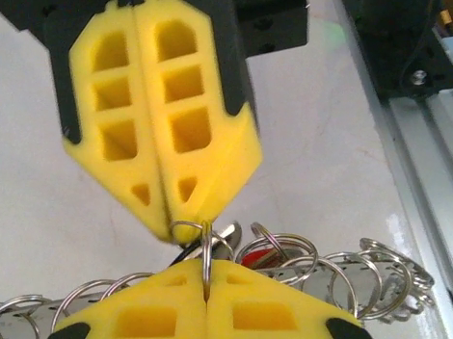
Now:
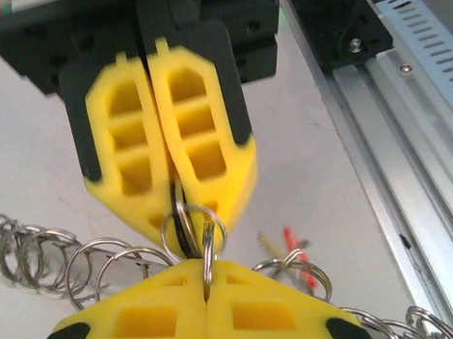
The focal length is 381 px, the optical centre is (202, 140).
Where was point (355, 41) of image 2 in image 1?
[419, 73]
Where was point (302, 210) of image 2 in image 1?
[341, 240]
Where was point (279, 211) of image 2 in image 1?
[316, 237]
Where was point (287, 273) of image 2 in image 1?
hidden
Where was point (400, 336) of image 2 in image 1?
out of view
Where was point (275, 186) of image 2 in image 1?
[314, 209]
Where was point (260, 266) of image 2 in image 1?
hidden
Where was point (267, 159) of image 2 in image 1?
[309, 179]
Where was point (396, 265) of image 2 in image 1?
[440, 320]
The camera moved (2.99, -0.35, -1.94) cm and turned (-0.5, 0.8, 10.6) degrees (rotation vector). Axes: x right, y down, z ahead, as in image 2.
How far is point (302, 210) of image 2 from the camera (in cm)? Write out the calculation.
Same point in image 1: (341, 240)
Lens distortion: small
Without the rotation = (341, 240) rotated by (0.5, -0.8, -10.6) degrees = (350, 209)
Disparity in x = 350 − 302 = 48 px
Pixels from centre = 350 − 202 = 148 px
Depth = (focal length × move right − pixels from centre × move ahead) / disparity = (381 × 2.99 − 148 × (-1.94)) / 48 = (1139.19 − (-287.12)) / 48 = 1426.31 / 48 = 29.7 cm
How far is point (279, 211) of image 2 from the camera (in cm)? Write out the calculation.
Same point in image 1: (316, 237)
Lens distortion: small
Without the rotation = (316, 237) rotated by (0.5, -0.8, -10.6) degrees = (326, 211)
Disparity in x = 326 − 279 = 47 px
Pixels from centre = 326 − 202 = 124 px
Depth = (focal length × move right − pixels from centre × move ahead) / disparity = (381 × 2.99 − 124 × (-1.94)) / 47 = (1139.19 − (-240.56)) / 47 = 1379.75 / 47 = 29.4 cm
